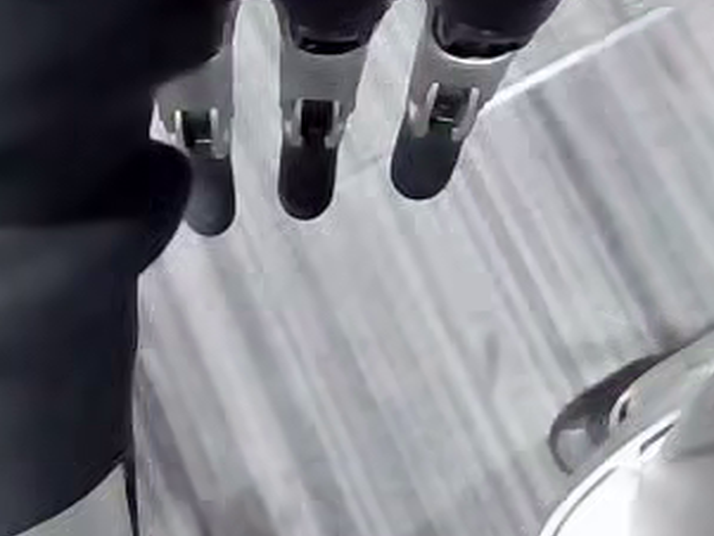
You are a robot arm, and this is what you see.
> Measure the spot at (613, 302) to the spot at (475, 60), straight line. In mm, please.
485
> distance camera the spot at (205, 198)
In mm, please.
169
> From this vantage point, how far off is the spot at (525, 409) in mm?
591
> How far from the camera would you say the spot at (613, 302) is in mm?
591
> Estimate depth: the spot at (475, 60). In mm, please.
144
